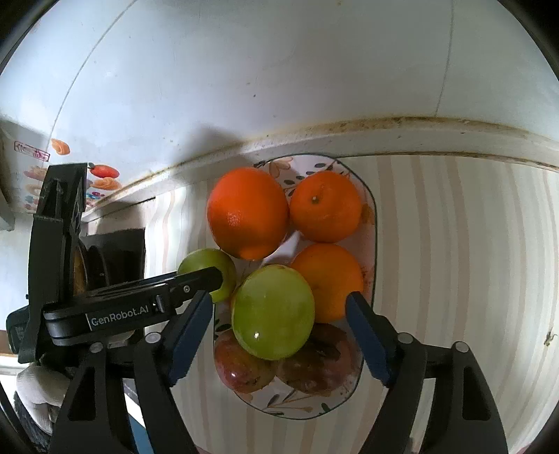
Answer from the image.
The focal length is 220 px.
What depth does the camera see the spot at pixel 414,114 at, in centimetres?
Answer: The camera sees the spot at pixel 414,114 at a depth of 14.5 centimetres.
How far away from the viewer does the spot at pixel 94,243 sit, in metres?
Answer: Seen from the camera, the spot at pixel 94,243 lies at a depth of 0.450 metres.
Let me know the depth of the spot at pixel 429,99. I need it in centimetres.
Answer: Looking through the camera, the spot at pixel 429,99 is about 12.0 centimetres away.
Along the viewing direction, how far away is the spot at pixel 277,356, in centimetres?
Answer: In camera coordinates, the spot at pixel 277,356 has a depth of 11.7 centimetres.
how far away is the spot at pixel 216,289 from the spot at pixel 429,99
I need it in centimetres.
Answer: The spot at pixel 429,99 and the spot at pixel 216,289 sit about 24.1 centimetres from each other.
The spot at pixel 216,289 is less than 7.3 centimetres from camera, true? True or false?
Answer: false
